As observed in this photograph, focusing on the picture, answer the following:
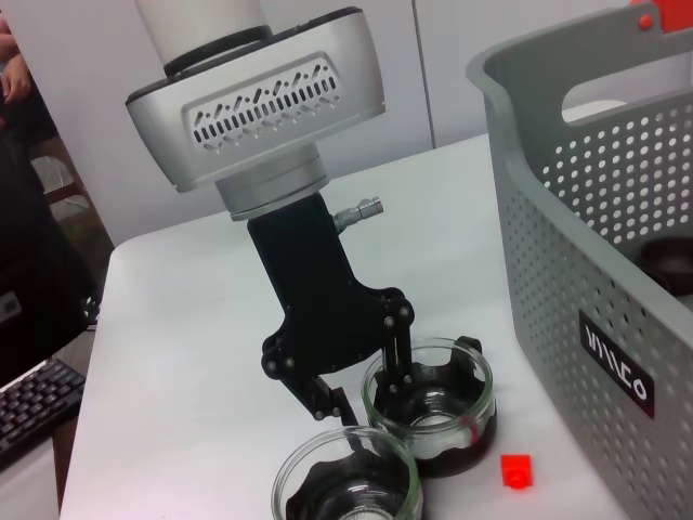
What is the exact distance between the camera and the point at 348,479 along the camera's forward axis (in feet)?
1.206

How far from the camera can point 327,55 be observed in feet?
0.871

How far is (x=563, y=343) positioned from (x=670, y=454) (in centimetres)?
8.9

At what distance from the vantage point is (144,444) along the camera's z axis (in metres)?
0.458

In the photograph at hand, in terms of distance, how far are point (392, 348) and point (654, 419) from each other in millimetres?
140

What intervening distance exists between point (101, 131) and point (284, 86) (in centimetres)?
52.7

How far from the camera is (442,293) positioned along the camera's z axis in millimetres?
524

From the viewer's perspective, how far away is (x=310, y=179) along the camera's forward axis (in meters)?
0.305

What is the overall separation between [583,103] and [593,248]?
0.595m

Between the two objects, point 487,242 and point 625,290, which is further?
point 487,242

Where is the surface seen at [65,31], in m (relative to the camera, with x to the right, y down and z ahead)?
(-0.289, -0.233, 0.665)

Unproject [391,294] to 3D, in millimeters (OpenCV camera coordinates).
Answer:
(21, 16, 355)

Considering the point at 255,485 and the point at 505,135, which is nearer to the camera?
the point at 505,135

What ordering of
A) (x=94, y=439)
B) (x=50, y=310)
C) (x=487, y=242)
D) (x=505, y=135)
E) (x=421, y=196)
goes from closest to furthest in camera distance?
(x=505, y=135) < (x=94, y=439) < (x=487, y=242) < (x=421, y=196) < (x=50, y=310)

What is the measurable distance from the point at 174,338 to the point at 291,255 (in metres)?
0.272

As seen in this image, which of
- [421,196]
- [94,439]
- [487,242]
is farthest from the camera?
[421,196]

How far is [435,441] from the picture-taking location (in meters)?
0.358

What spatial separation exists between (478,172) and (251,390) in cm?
34.5

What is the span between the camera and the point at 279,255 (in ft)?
1.058

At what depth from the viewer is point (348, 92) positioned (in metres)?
0.272

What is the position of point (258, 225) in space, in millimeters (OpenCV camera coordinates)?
(-45, -18, 313)

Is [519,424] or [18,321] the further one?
[18,321]

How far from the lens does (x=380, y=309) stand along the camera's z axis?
34.6cm
